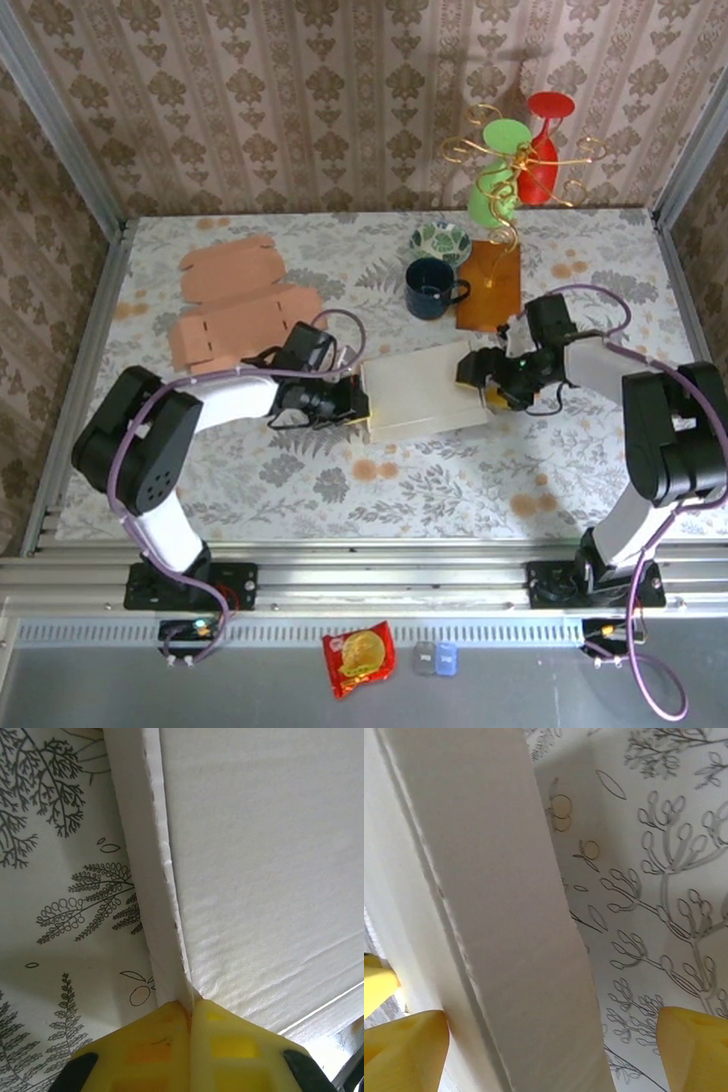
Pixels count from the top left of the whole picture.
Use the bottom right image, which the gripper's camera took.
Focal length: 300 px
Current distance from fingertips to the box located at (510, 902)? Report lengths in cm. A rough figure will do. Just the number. 5
